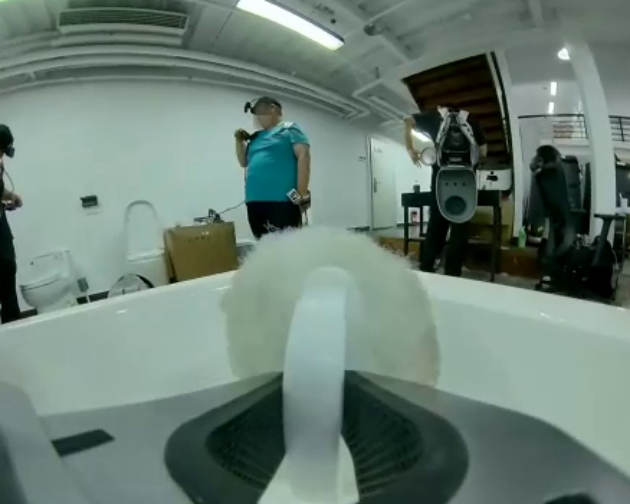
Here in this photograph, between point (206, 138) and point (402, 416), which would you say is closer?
point (402, 416)

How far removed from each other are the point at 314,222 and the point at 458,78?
3.028 metres

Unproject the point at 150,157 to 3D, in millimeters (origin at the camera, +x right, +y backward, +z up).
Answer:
(-1770, -1970, 1025)

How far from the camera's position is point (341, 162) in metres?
3.705

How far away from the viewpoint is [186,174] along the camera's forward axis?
7.308 feet

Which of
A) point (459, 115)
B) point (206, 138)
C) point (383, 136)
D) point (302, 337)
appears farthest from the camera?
point (383, 136)

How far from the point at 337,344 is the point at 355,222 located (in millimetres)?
4137

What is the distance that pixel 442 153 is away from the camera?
4.716ft

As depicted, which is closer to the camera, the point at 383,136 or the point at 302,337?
the point at 302,337

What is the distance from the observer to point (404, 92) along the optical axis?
2.868 m

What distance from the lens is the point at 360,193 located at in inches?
161.13

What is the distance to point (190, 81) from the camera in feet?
6.783

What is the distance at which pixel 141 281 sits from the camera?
105.7 cm

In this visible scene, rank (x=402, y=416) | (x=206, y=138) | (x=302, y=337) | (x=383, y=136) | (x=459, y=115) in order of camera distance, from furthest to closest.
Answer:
(x=383, y=136)
(x=206, y=138)
(x=459, y=115)
(x=302, y=337)
(x=402, y=416)

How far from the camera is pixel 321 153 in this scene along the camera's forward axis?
3.399m

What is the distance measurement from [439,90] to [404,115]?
1103mm

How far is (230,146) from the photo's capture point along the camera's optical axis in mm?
2499

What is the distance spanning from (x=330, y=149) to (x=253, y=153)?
2.274 meters

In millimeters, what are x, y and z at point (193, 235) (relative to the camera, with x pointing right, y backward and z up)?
(-1011, -1703, 144)

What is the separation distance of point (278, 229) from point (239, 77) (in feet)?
7.251

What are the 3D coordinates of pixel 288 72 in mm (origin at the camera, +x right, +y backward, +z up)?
(-386, -2563, 2470)

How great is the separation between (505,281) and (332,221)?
2.671 m

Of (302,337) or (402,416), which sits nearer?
(402,416)
